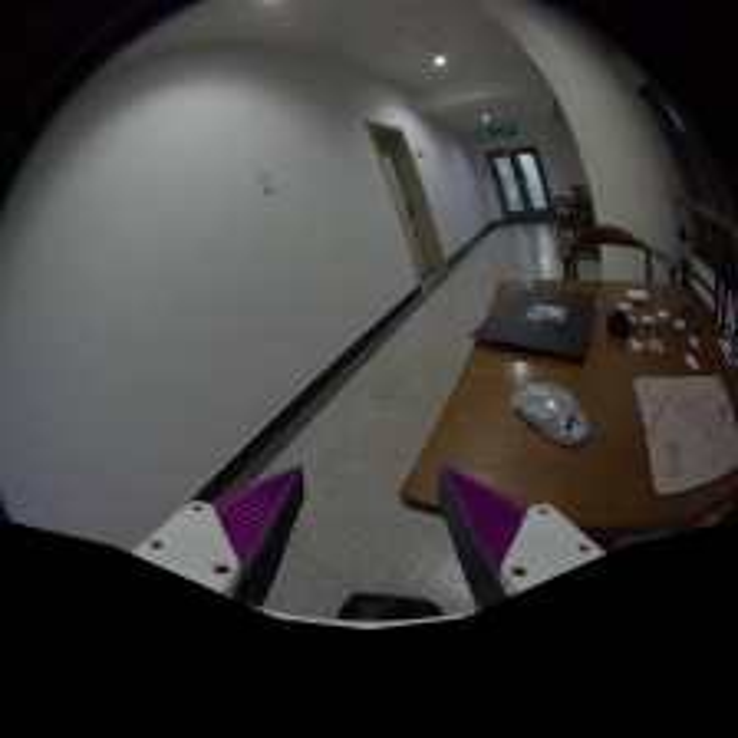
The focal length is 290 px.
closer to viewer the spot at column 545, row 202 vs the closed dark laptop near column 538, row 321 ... The closed dark laptop near column 538, row 321
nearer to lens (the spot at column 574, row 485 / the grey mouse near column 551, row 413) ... The spot at column 574, row 485
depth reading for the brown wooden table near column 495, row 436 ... 13.3 inches
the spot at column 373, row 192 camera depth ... 94.9 inches
